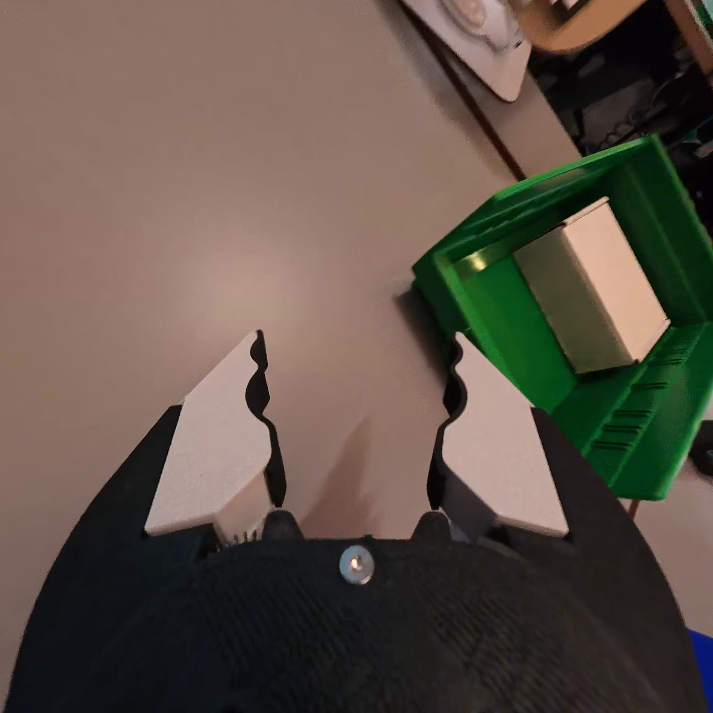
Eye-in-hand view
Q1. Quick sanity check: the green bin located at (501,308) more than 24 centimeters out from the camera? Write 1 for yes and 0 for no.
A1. 1

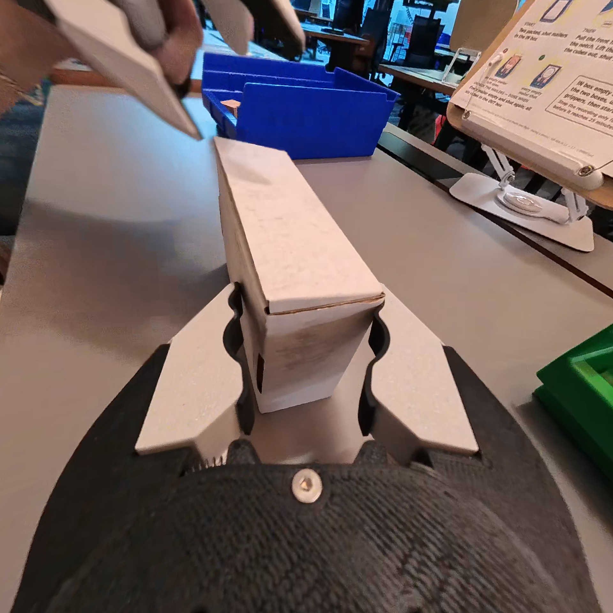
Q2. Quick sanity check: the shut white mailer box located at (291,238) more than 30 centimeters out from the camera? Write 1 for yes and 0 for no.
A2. 0

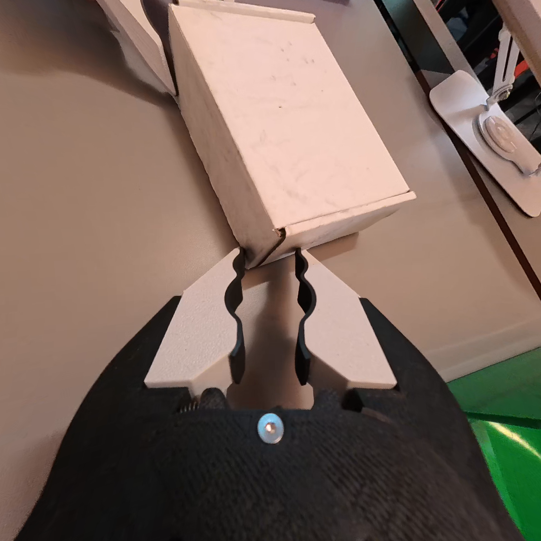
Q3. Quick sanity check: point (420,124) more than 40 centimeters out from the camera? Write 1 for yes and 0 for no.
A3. 0

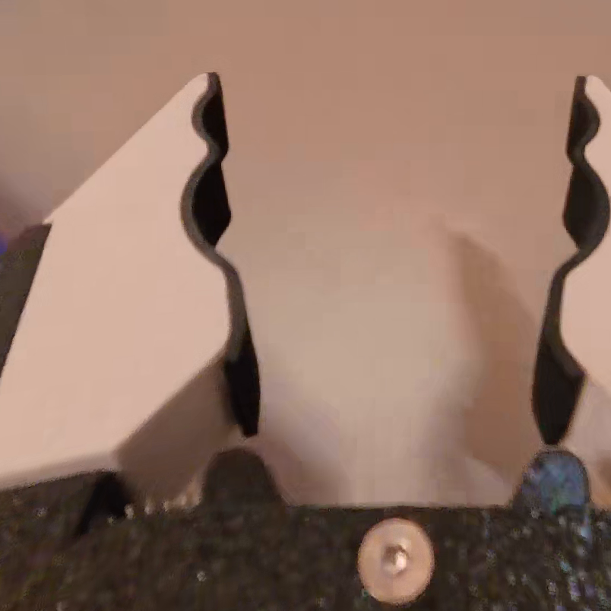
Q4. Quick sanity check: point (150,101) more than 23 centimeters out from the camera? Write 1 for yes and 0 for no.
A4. 1

